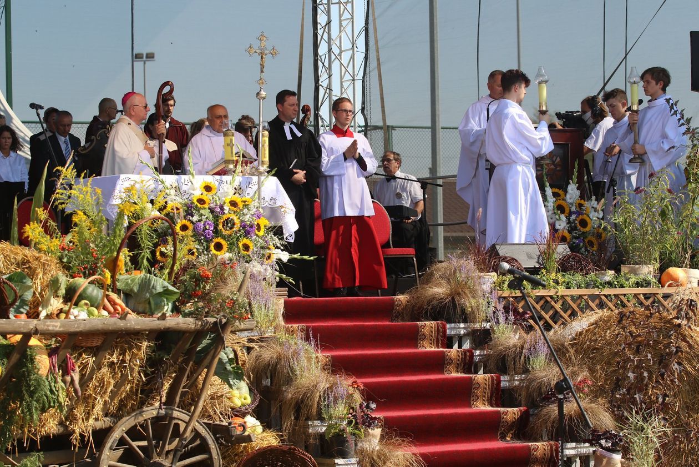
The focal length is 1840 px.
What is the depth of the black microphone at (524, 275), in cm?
1129.7
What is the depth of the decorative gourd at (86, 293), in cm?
1087.4
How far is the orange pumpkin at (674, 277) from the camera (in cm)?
1825.0
